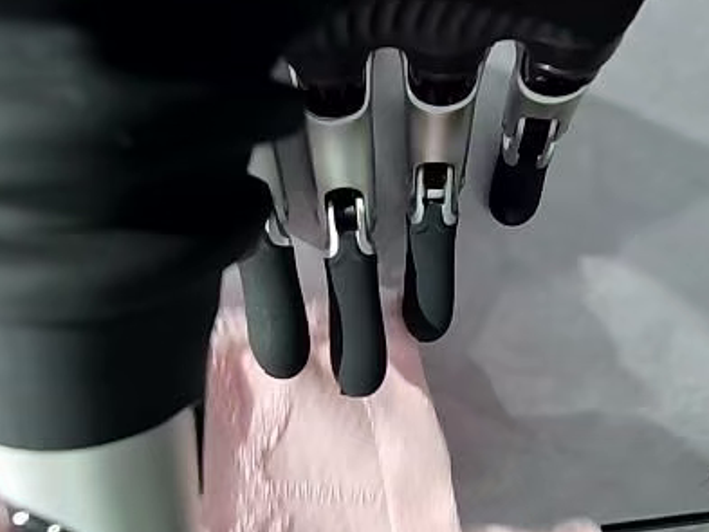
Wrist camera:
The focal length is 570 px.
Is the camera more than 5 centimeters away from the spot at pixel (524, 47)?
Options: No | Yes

Yes

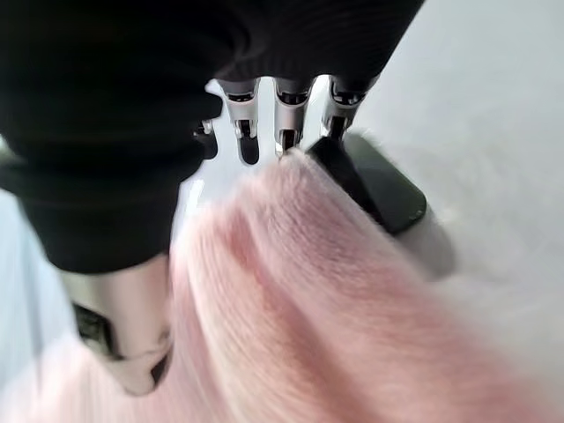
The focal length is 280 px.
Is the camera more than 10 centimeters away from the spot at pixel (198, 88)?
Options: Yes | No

No

